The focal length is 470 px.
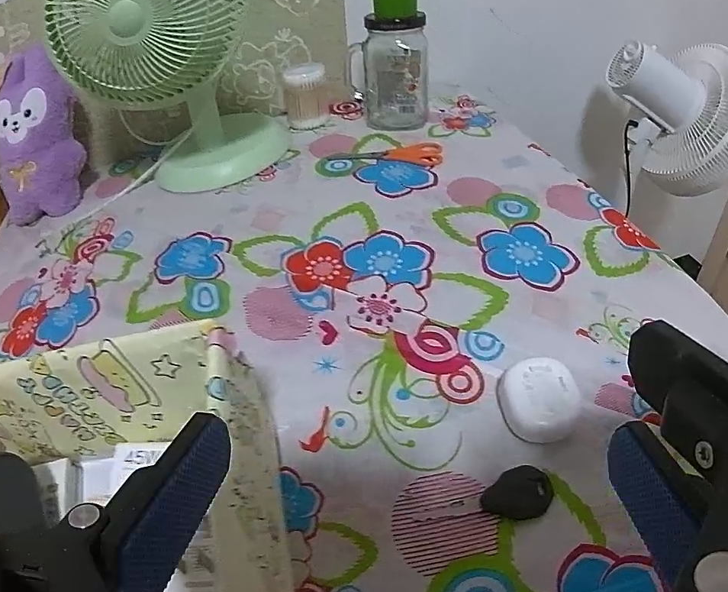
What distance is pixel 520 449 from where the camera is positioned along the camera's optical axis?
0.25m

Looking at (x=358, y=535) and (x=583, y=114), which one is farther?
(x=583, y=114)

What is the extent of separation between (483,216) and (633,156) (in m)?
0.46

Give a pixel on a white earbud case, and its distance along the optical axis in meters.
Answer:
(539, 399), 0.246 meters

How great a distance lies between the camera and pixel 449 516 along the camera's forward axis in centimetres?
22.3

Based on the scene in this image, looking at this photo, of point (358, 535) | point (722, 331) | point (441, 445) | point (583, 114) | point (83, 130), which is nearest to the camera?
point (358, 535)

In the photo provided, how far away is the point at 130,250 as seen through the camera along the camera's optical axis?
0.42m

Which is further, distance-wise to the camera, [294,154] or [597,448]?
[294,154]

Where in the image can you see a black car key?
(518, 493)

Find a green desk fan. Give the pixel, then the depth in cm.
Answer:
(159, 19), 32.3 cm

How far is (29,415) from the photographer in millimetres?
212

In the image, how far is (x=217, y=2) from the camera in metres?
0.33

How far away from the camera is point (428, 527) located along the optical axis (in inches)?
8.71

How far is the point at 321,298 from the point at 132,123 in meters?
0.44

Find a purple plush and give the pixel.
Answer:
[33, 134]

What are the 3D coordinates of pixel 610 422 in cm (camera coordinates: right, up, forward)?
(14.6, -7.8, 24.7)

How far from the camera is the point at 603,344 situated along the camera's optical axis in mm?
290

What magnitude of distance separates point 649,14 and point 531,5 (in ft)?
0.90

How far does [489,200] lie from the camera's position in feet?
1.38

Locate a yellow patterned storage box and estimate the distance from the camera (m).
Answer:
[121, 386], 0.213 m

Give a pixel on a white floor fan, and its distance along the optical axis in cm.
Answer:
(694, 118), 57.4 cm

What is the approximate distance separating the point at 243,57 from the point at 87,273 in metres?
0.35

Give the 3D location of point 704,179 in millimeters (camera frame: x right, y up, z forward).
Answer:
(527, 181, 575)
